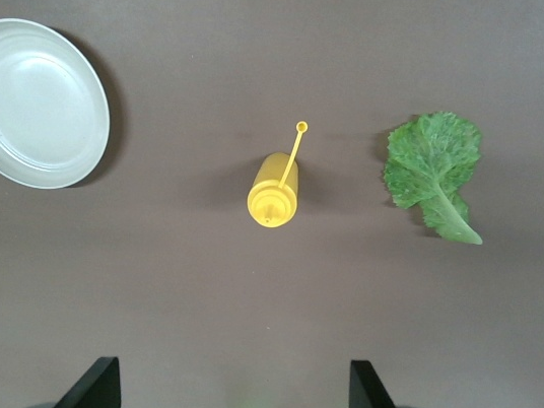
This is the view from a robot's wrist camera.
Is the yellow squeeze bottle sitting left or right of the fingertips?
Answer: right
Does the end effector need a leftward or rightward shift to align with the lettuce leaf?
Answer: right
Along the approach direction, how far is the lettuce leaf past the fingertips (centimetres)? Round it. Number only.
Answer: 31
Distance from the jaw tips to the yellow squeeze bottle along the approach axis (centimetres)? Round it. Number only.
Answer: 20
